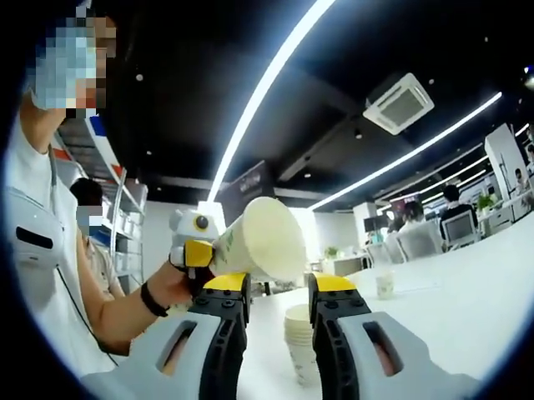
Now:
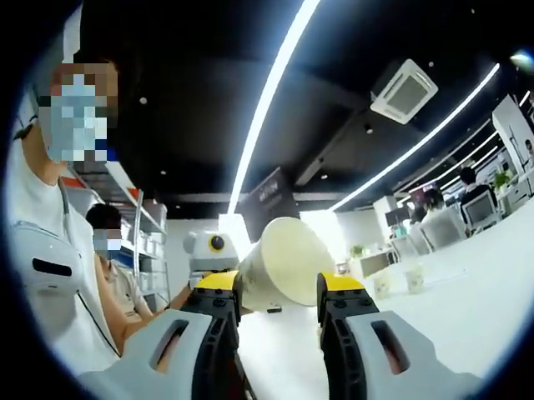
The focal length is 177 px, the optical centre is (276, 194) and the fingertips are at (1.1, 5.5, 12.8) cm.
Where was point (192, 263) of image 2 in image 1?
[175, 239]
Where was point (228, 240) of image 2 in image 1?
[211, 221]
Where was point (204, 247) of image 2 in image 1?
[189, 225]
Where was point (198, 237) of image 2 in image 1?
[184, 215]
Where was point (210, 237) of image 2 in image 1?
[195, 217]
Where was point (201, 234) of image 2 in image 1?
[187, 213]
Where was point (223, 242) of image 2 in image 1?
[207, 222]
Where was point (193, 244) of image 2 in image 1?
[178, 222]
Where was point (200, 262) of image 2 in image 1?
[184, 238]
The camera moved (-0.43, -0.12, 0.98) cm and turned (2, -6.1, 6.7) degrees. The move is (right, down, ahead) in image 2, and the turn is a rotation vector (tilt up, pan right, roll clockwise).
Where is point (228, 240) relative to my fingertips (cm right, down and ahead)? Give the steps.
In image 1: (211, 221)
Lens distortion: small
With the camera's turn undone = (211, 221) rotated by (-2, 6.1, -6.7) degrees = (235, 233)
Disparity in x = 235 - 228 = 7 px, too small to triangulate
Depth by eye ~ 26.3 cm
Right of the camera ~ -7.5 cm
Down from the camera ~ 7.1 cm
Offset = (right, down, depth) - fingertips = (-7.5, 7.1, 26.3) - (1.1, 5.5, 12.8) = (-8.6, 1.6, 13.5) cm
Between the fingers? no
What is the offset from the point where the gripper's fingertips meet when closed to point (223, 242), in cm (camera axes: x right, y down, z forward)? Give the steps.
In image 1: (207, 222)
Lens distortion: small
With the camera's turn undone = (207, 222) rotated by (-2, 6.1, -6.7) degrees = (231, 234)
Disparity in x = 231 - 223 = 8 px, too small to triangulate
Depth by eye ~ 25.6 cm
Right of the camera ~ -8.2 cm
Down from the camera ~ 7.3 cm
Offset = (right, down, depth) - fingertips = (-8.2, 7.3, 25.6) - (1.1, 5.5, 12.8) = (-9.3, 1.8, 12.8) cm
Between the fingers? no
